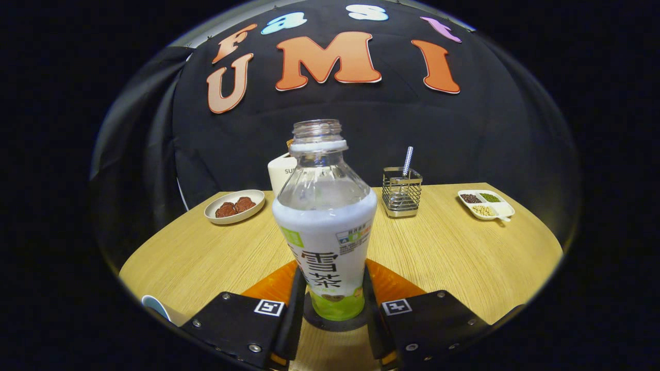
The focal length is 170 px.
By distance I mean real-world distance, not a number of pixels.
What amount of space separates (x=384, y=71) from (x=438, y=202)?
1.541 ft

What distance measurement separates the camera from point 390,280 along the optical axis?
10.2 cm

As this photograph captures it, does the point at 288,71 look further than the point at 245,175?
No

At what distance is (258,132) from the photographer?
542 mm

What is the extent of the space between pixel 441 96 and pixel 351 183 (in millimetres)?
554

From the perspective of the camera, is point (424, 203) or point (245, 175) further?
point (245, 175)

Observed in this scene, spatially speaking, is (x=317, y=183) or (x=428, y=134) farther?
(x=428, y=134)

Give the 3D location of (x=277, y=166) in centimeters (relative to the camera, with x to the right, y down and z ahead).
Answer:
(-9.9, -5.1, 27.6)

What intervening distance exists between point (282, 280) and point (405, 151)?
0.50 meters

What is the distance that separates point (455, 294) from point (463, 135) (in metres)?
0.54

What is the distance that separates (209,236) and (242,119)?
495 mm

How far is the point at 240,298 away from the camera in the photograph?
0.07 m

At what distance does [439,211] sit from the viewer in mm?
338

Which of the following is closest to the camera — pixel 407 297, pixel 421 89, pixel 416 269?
pixel 407 297

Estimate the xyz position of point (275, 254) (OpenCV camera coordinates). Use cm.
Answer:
(-10.8, 13.1, 27.8)

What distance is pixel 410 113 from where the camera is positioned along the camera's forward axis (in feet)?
1.38

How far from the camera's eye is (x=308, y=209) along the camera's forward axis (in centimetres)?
7.7

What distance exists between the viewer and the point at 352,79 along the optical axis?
1.313ft

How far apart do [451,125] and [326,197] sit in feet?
1.84

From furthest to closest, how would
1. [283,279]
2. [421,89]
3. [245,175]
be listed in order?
[245,175]
[421,89]
[283,279]

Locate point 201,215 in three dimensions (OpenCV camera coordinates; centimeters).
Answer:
(-47.9, 9.5, 46.5)

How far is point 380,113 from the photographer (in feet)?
1.44

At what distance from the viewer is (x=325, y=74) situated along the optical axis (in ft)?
1.33
